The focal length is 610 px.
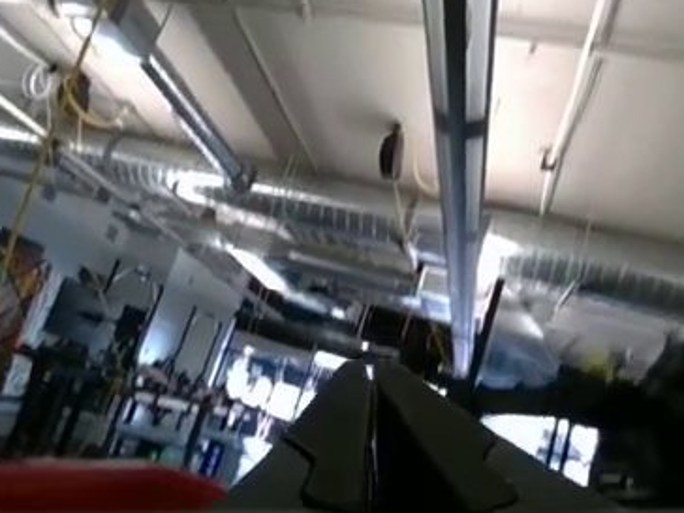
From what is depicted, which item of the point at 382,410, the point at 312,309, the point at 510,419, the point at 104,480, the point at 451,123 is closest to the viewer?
the point at 382,410

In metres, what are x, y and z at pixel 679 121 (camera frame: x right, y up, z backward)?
(1.547, 0.621, -2.892)

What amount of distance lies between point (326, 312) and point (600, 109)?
2866mm

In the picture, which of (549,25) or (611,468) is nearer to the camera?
(611,468)

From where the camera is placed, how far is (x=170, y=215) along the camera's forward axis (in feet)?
17.651

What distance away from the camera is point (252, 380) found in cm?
489.1

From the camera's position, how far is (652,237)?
3.824m

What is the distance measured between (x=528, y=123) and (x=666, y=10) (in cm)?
92.1

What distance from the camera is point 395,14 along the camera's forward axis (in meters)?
2.838

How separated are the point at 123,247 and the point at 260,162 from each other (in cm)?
155.7

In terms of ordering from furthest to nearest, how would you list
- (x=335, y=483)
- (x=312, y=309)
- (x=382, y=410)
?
1. (x=312, y=309)
2. (x=382, y=410)
3. (x=335, y=483)

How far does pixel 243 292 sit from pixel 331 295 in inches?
30.11

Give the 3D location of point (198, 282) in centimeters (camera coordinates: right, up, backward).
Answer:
(-125.1, -23.0, -521.4)

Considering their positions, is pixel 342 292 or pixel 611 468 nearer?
pixel 611 468

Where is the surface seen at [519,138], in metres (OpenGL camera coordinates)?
(0.957, 0.640, -3.375)

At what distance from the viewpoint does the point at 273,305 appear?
5208mm

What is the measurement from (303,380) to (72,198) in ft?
8.514

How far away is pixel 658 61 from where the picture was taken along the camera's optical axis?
2.609 metres

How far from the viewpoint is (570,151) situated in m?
3.343

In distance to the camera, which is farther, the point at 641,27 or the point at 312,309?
the point at 312,309

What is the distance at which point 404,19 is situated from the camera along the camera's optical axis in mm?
2858

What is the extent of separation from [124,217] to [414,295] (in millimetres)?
2635

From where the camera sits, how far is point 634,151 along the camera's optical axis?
3.181 m
